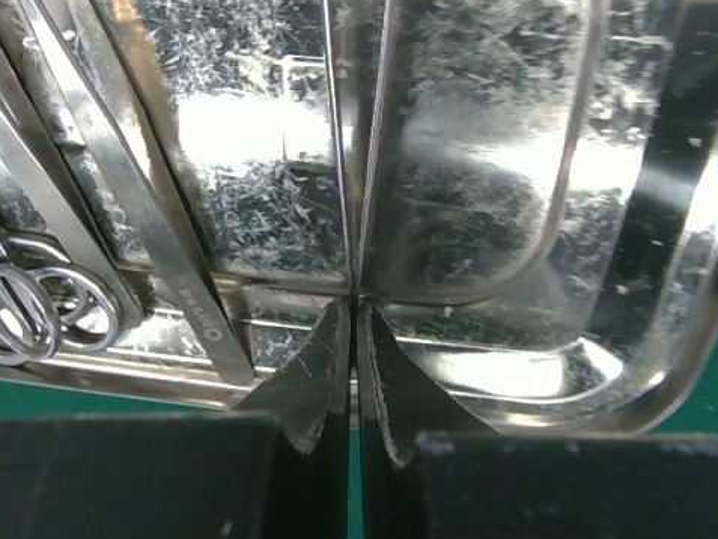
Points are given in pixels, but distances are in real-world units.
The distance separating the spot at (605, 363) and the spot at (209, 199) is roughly 0.11m.
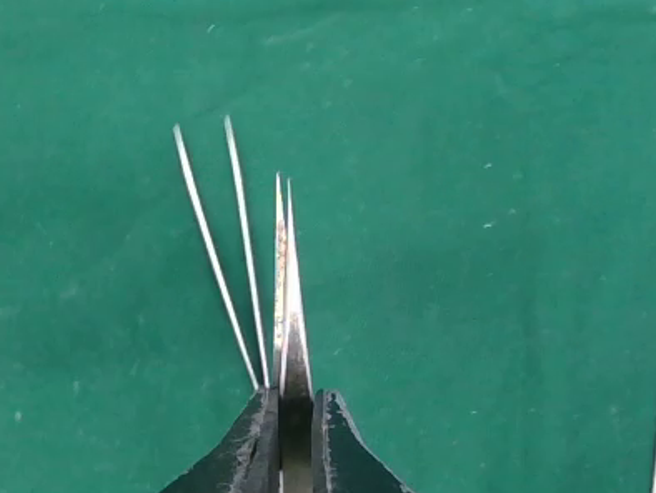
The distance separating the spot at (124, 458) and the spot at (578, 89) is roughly 0.20m.
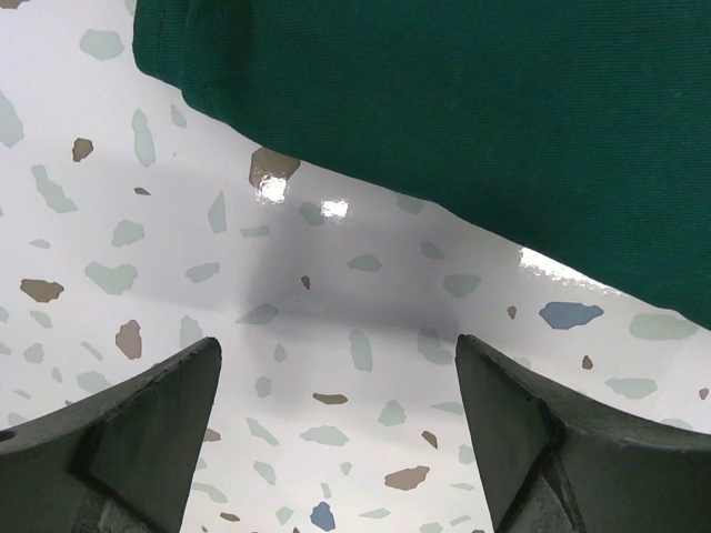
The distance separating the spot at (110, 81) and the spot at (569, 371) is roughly 0.18m.
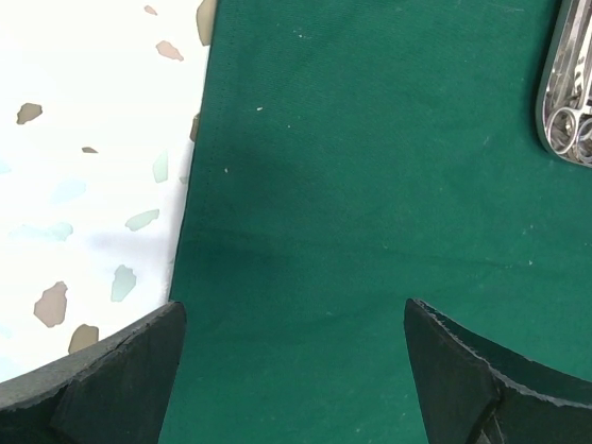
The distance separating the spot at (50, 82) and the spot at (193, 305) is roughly 0.11m.
